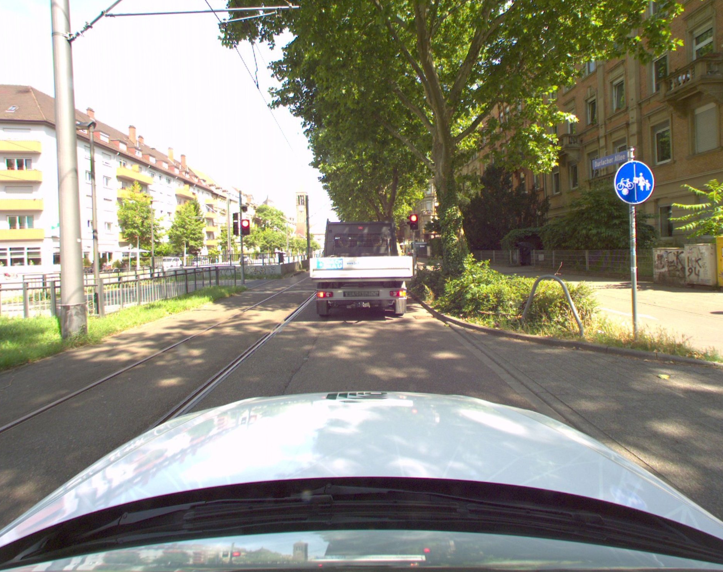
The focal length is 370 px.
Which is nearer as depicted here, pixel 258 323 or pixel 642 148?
pixel 258 323

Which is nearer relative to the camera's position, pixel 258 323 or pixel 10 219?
pixel 258 323

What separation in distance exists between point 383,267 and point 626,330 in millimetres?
4102

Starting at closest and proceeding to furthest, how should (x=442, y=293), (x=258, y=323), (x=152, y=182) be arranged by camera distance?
(x=258, y=323) < (x=442, y=293) < (x=152, y=182)

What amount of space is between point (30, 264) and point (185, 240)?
597 inches

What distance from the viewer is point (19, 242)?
35950 millimetres

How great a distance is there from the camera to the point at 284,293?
13.8 metres

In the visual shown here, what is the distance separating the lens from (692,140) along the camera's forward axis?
16600 mm

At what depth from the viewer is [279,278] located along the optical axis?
2121cm

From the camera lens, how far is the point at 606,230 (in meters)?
14.1

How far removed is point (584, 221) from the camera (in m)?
15.2

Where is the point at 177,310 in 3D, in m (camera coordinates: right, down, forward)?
(-4.78, 0.60, 9.61)

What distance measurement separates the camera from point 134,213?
36180 millimetres

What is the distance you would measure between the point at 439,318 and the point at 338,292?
2.31m

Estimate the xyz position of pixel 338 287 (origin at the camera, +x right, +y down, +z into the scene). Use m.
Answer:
(-0.53, 0.01, 8.60)

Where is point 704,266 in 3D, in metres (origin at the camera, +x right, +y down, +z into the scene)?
(8.56, -0.51, 9.54)

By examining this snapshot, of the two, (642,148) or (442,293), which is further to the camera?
(642,148)

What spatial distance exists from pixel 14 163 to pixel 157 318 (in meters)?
42.1

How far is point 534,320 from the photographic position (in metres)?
6.59

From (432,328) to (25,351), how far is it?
6.62m

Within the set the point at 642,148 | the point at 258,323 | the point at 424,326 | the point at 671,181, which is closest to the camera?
the point at 424,326

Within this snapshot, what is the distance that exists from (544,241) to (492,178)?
1072cm

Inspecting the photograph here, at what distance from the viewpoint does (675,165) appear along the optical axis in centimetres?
1762
